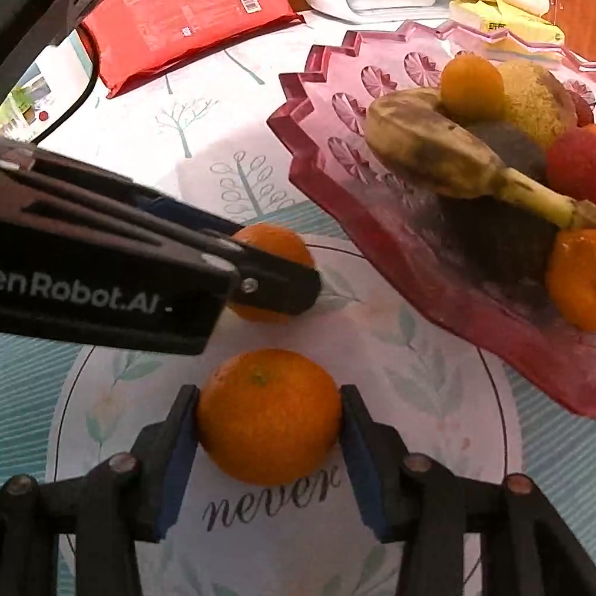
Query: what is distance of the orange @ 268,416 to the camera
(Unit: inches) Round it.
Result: The camera is 4 in from the orange @ 268,416.
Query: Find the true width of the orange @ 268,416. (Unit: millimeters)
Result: It's about 44 mm across.
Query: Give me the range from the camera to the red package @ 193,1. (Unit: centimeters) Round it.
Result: 33 cm or so.
